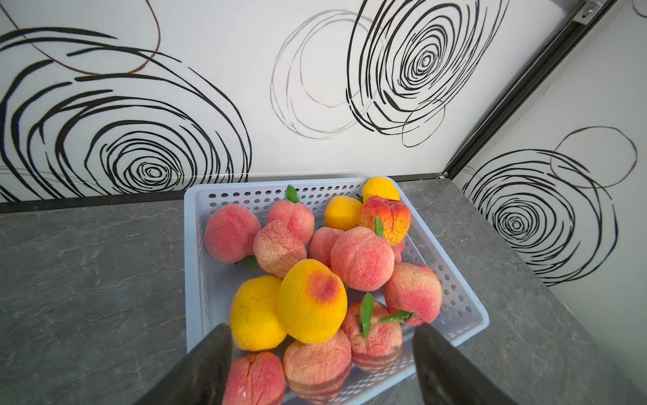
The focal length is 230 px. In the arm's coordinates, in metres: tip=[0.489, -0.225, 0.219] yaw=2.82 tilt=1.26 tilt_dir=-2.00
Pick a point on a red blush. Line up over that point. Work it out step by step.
Red blush: at (326, 288)
Going straight down, the gripper lands at: (268, 389)
Gap right in the picture ≈ 0.035 m
Gap up in the picture ≈ 0.065 m
Picture right, in the arm's axes = (cos(yaw), sin(yaw)) = (cos(2.82), sin(2.82)) = (-0.949, 0.316)
Picture up, in the arm's axes = (-sin(yaw), cos(yaw)) = (-0.316, -0.949)
Move = gap right × picture right + gap up × picture up = 0.035 × (-0.949, 0.316) + 0.065 × (-0.316, -0.949) = (-0.054, -0.051) m
Target = tip + move = (0.489, -0.225) + (-0.054, -0.051) = (0.435, -0.276) m
Length of the move = √((-0.054)² + (-0.051)²) = 0.074 m
Lined up before the move (within 0.02 m)? 0.074 ≥ 0.02, so no
